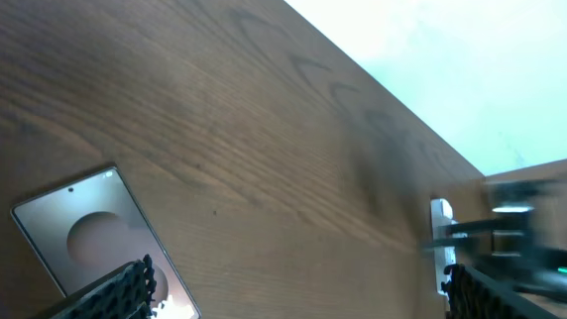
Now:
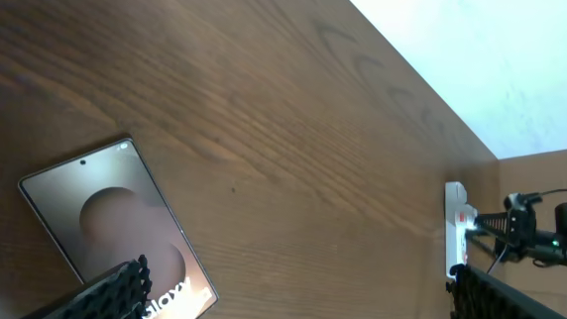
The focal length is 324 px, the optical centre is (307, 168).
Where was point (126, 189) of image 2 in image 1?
[111, 213]
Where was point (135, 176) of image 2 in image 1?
[119, 201]
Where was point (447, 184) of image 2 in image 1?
[432, 202]
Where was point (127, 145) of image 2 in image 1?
[112, 173]
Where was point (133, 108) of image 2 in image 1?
[118, 140]
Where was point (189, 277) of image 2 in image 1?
[172, 296]
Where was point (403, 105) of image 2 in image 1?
[382, 128]
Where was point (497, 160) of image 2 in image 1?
[483, 177]
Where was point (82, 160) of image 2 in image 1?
[70, 188]
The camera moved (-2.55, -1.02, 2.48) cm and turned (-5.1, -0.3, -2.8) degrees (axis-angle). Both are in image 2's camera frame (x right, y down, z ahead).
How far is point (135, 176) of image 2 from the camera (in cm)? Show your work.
Same point in image 1: (119, 201)
Lens distortion: small
With the camera's turn undone = (119, 201) rotated by (5.1, 0.3, 2.8) degrees = (121, 163)
Parallax in x = 121 − 135 = -14 px
Pixels from centre = 121 − 307 = -186 px
Depth = (focal length × move right − pixels from centre × move ahead) ÷ parallax = (324 × (-2.55) − (-186) × 2.48) ÷ (-14) = (-826.2 − (-461.28)) ÷ (-14) = -364.92 ÷ (-14) = 26.1 cm
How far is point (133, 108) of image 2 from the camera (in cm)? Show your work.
Same point in image 1: (118, 140)
Lens distortion: small
With the camera's turn undone = (118, 140) rotated by (5.1, 0.3, 2.8) degrees = (120, 101)
Parallax in x = 120 − 133 = -13 px
Pixels from centre = 120 − 307 = -187 px
Depth = (focal length × move right − pixels from centre × move ahead) ÷ parallax = (324 × (-2.55) − (-187) × 2.48) ÷ (-13) = (-826.2 − (-463.76)) ÷ (-13) = -362.44 ÷ (-13) = 27.9 cm
